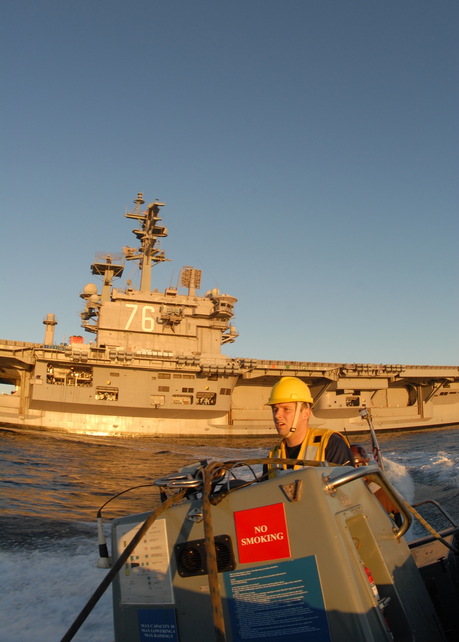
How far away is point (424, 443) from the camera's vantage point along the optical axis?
19.1 metres

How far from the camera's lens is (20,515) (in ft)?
20.6

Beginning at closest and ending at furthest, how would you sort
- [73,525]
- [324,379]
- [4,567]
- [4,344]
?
[4,567] < [73,525] < [4,344] < [324,379]

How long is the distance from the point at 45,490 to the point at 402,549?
796 centimetres

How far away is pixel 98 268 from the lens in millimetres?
28016

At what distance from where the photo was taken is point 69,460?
13.1 metres

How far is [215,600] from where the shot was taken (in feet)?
5.05

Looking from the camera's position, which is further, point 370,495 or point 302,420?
point 302,420

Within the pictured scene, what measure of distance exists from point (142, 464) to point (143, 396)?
10.5 metres

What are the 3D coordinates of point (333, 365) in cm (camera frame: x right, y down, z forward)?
(606, 258, 2556)

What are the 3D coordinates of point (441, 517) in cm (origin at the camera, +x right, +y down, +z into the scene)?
(278, 259, 576)

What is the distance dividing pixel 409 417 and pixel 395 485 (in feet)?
72.4

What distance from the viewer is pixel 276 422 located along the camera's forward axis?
2605mm

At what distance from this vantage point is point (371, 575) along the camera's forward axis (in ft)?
5.82

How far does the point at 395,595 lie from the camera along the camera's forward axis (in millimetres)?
1746

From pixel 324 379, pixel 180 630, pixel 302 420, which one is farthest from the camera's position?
pixel 324 379

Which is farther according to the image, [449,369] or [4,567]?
[449,369]

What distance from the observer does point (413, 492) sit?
8.07 metres

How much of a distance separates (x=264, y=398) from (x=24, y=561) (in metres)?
23.7

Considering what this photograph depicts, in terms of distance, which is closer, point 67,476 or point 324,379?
point 67,476

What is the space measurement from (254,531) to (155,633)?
2.34 ft

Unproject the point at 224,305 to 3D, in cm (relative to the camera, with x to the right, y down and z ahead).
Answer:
(-29, -94, 2669)

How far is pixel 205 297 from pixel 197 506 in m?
26.2
